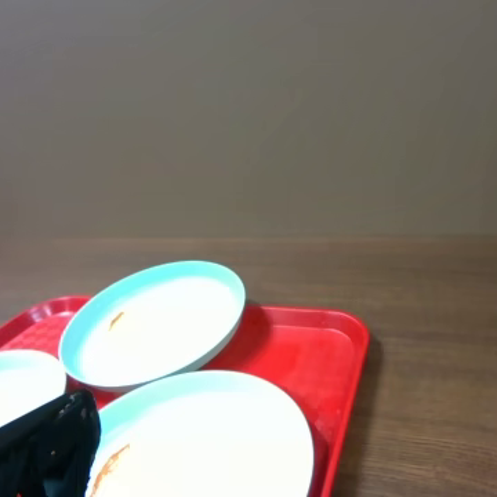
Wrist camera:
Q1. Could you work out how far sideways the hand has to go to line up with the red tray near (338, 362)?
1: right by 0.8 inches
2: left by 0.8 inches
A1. 1

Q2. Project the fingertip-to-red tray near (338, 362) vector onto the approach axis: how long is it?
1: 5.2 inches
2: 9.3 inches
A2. 2

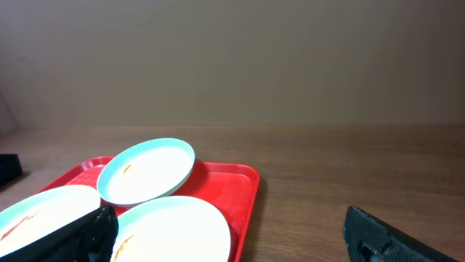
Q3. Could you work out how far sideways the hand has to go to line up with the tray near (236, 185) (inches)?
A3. Right by 0.3 inches

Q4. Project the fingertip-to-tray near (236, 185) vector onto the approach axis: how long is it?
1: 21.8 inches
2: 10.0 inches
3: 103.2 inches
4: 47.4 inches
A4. 2

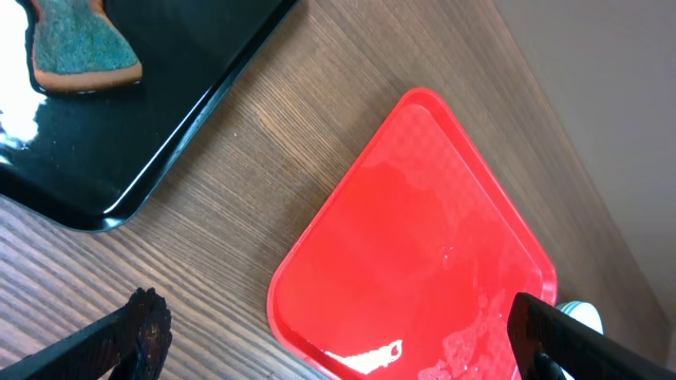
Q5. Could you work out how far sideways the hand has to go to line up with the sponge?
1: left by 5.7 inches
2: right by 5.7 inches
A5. 1

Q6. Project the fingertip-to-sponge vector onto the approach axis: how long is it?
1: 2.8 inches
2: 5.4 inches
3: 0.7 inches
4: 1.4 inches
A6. 2

